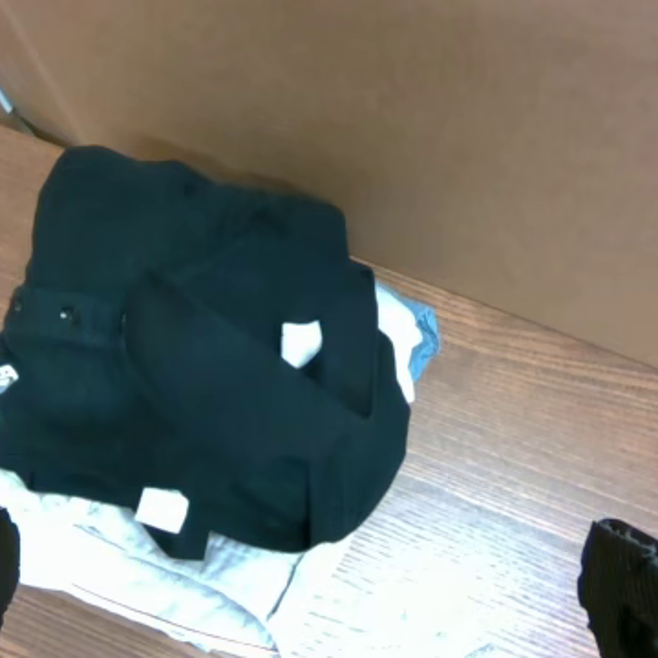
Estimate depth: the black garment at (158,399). 0.325 meters
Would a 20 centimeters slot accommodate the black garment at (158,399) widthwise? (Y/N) N
